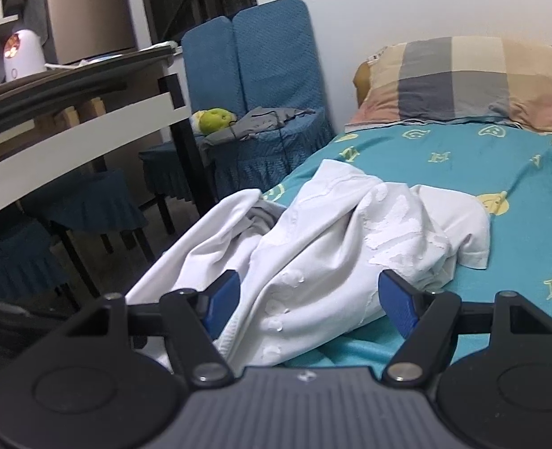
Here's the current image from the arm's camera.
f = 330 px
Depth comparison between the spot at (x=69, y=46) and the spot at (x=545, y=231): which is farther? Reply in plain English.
Comparing the spot at (x=69, y=46) with the spot at (x=545, y=231), the object at greater depth is the spot at (x=69, y=46).
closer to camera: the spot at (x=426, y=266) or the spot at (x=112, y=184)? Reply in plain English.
Looking at the spot at (x=426, y=266) and the spot at (x=112, y=184), the camera sits closer to the spot at (x=426, y=266).
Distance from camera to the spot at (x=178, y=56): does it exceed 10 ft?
no
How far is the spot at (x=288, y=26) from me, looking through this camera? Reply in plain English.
The distance between the camera and the spot at (x=288, y=26) comes out to 4.1 ft.
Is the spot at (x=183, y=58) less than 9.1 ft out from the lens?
yes
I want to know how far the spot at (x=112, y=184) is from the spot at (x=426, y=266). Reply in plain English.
The direct distance between the spot at (x=112, y=184) and the spot at (x=426, y=266) works out to 4.0 ft.
